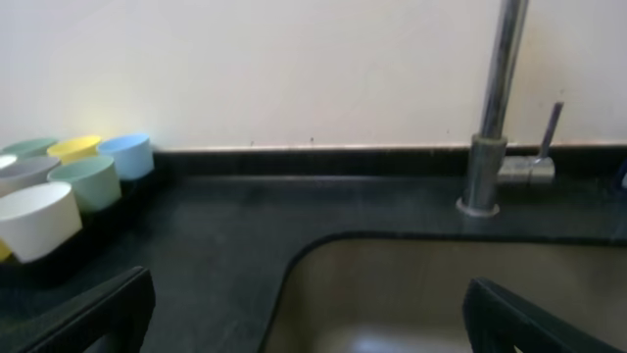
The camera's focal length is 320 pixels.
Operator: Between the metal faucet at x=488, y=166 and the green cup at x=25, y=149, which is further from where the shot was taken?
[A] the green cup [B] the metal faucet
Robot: A
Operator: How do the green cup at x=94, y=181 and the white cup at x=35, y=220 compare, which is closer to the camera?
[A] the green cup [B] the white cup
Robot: B
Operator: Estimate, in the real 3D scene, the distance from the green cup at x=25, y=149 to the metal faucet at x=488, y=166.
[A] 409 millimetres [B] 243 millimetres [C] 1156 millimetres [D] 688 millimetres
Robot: D
